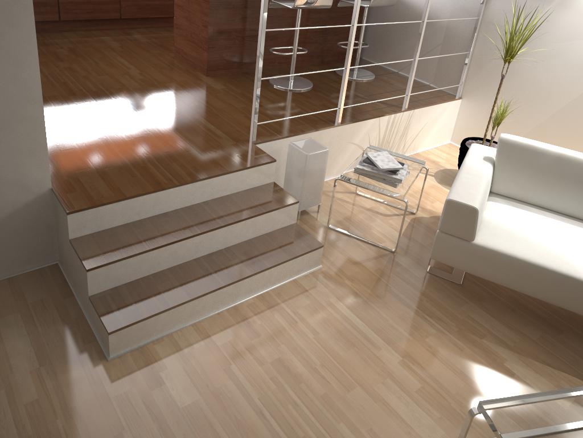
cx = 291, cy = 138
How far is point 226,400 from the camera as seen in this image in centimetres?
202

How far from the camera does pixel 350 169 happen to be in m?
3.12

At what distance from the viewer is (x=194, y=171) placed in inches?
109

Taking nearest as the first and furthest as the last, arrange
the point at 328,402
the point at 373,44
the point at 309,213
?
the point at 328,402, the point at 309,213, the point at 373,44

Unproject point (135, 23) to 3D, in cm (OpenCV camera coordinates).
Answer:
(-171, -128, 549)

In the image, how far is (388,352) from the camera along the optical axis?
2.34m

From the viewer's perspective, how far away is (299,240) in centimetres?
281

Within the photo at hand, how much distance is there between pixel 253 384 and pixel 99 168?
1.37m

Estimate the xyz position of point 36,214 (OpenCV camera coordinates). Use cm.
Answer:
(-126, 37, 247)

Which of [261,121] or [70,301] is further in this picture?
[261,121]

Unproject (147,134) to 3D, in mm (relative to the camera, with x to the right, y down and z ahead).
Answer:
(-905, -26, 3126)

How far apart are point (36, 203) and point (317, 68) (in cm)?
305

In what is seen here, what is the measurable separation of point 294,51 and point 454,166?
66.3 inches

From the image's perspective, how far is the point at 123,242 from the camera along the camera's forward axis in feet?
7.81

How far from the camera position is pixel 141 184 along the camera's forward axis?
2588mm

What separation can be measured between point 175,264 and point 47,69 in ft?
7.77

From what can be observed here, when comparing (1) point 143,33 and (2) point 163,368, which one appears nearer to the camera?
(2) point 163,368

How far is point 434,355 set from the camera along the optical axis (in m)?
2.36

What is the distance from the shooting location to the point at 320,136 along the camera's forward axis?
11.7ft

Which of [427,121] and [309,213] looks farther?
[427,121]

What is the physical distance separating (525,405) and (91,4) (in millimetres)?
4961

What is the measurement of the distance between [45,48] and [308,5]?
2.43 metres

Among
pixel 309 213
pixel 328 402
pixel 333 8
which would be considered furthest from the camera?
pixel 333 8
